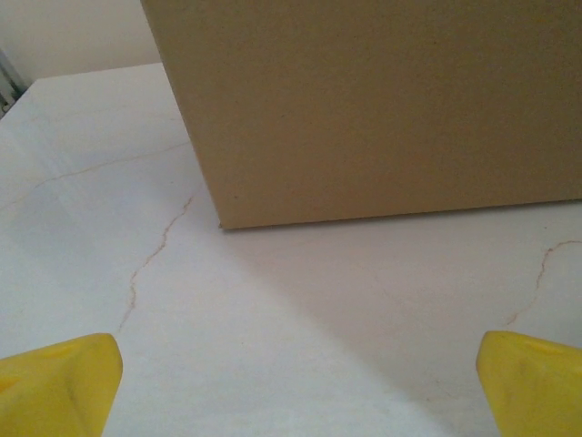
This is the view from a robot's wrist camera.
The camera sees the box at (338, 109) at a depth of 6 inches.
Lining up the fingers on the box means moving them 1 inch to the right and 2 inches up.
